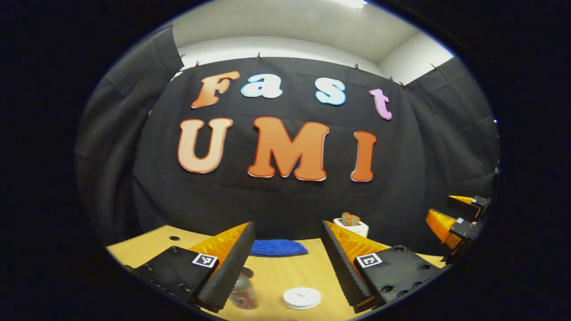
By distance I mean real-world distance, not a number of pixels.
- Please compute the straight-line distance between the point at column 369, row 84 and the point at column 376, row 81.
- About 11.2 cm.
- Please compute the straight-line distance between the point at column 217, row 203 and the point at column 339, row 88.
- About 98.8 cm.
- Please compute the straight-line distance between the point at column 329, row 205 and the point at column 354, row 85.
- About 82.9 cm.
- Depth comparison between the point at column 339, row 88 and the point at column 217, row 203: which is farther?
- The point at column 339, row 88.
